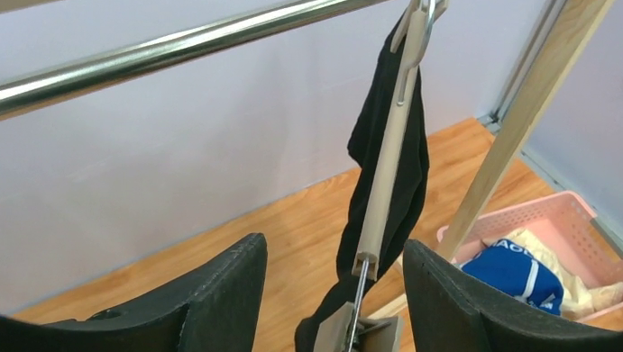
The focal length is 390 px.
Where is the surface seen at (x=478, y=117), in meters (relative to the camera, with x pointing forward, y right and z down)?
(0.943, 0.411, -0.144)

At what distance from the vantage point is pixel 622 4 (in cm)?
64.8

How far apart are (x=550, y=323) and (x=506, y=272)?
1.948ft

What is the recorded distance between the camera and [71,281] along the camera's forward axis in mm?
642

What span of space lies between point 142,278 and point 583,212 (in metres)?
0.78

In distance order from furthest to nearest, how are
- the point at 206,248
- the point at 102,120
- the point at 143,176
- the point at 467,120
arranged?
the point at 467,120 → the point at 206,248 → the point at 143,176 → the point at 102,120

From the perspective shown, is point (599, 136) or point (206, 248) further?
point (599, 136)

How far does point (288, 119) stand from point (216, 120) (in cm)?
11.9

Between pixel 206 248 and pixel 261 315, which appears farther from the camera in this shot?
pixel 206 248

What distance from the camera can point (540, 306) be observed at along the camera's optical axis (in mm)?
542

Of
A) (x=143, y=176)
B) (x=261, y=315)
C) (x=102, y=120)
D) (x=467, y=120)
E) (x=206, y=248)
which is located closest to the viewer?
(x=102, y=120)

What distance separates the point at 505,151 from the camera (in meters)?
0.36

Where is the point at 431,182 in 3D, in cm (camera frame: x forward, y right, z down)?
(80.0, 25.1, 1.3)

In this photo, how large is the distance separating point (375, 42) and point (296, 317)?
0.45 meters

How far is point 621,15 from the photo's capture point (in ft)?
2.15

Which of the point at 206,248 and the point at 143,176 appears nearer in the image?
the point at 143,176

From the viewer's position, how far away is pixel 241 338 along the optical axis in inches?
4.68

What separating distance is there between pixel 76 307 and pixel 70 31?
1.471 feet

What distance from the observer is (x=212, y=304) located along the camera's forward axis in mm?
91

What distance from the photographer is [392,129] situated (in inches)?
8.91

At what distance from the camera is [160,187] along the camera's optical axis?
59.6 centimetres

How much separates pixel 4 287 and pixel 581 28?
763mm

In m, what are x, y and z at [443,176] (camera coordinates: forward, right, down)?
(0.809, 0.278, 0.002)
